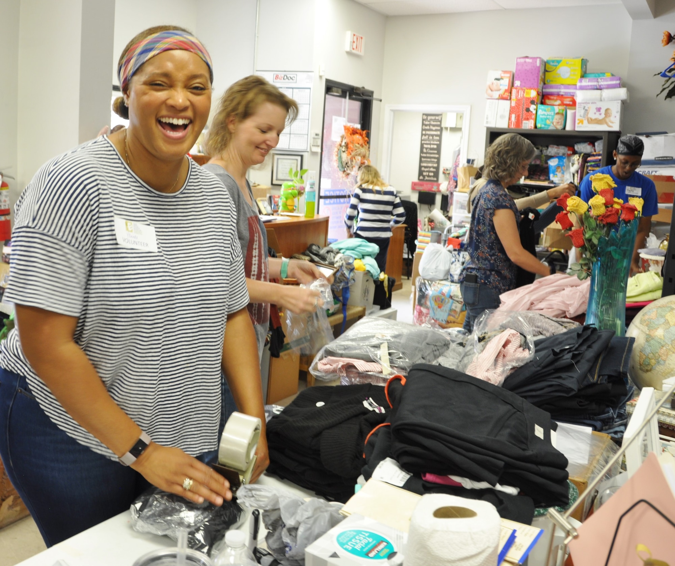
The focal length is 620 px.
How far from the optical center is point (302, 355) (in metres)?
4.23

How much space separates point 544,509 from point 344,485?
42 cm

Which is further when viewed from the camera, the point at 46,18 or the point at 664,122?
the point at 664,122

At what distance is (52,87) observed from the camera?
3.07 metres

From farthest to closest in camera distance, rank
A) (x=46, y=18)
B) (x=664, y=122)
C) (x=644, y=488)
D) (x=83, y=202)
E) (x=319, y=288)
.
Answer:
1. (x=664, y=122)
2. (x=46, y=18)
3. (x=319, y=288)
4. (x=83, y=202)
5. (x=644, y=488)

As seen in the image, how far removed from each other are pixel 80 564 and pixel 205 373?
0.39m

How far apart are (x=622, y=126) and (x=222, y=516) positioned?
696 cm

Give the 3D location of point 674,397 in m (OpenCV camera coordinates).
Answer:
(0.82, 0.28, 1.49)

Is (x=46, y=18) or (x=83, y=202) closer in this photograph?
(x=83, y=202)

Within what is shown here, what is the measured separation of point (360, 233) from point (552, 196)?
10.3ft

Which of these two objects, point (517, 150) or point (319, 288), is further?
point (517, 150)

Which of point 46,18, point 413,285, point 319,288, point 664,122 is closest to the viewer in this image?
point 319,288

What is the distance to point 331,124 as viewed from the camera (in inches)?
297

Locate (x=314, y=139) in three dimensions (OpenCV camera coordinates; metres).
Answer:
(-0.26, -1.66, 7.14)

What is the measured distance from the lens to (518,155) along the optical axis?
3051 mm

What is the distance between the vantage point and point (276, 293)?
66.7 inches

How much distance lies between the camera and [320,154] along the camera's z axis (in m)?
7.32

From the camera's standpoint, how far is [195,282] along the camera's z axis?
1.17 meters

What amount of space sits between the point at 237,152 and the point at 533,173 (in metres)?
5.86

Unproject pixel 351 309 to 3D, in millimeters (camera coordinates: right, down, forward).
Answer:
(106, 200, 4688)

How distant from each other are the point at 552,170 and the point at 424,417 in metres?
6.32

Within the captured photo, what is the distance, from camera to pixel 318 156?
7.28 metres

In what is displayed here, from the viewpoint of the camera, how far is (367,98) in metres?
8.16
